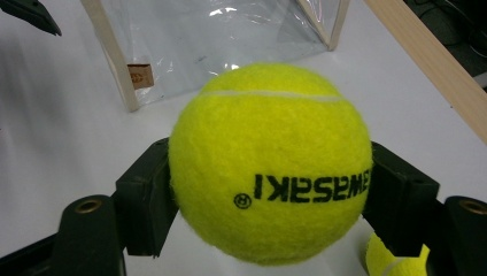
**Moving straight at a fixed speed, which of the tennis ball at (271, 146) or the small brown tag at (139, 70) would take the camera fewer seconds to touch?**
the tennis ball

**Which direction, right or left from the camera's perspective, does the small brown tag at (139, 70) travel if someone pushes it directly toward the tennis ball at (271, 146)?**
right

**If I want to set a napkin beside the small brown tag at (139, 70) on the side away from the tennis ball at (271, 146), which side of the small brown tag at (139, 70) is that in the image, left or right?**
left

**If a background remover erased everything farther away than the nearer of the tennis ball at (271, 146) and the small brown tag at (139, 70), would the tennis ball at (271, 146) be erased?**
no

